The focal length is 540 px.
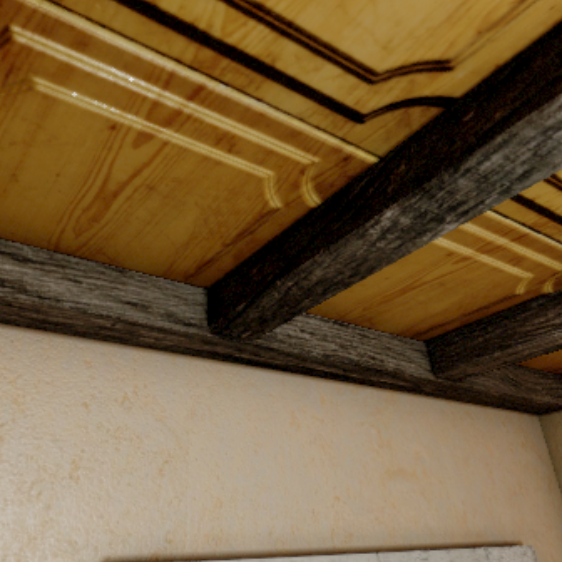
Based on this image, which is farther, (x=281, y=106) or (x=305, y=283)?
(x=305, y=283)

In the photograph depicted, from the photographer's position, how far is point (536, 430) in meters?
2.38

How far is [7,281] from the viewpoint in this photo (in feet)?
3.50

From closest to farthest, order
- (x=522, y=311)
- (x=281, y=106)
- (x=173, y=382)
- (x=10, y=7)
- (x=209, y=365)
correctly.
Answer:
(x=10, y=7)
(x=281, y=106)
(x=173, y=382)
(x=209, y=365)
(x=522, y=311)

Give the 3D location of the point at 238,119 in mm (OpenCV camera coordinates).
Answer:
(-71, -259, 840)

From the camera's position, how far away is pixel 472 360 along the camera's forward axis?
1.72m

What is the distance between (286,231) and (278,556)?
84cm

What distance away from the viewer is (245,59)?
735mm

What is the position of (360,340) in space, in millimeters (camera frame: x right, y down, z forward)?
(235, 178, 1666)

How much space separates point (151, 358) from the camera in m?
1.39

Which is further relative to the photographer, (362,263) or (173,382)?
(173,382)

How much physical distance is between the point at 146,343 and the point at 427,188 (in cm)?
82

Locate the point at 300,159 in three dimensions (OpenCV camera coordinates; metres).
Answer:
(0.03, -0.22, 0.94)

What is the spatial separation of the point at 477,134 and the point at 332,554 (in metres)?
1.19

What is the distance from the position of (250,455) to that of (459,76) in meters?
1.08

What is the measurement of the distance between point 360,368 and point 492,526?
0.81 m

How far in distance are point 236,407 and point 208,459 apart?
168mm

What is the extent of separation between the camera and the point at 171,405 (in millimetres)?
1375

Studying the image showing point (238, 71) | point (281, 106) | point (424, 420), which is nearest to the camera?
point (238, 71)

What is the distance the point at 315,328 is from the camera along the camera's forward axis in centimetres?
157

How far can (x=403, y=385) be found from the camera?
1872 millimetres

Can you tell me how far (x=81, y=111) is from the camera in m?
0.79

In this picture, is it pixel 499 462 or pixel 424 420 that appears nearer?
pixel 424 420
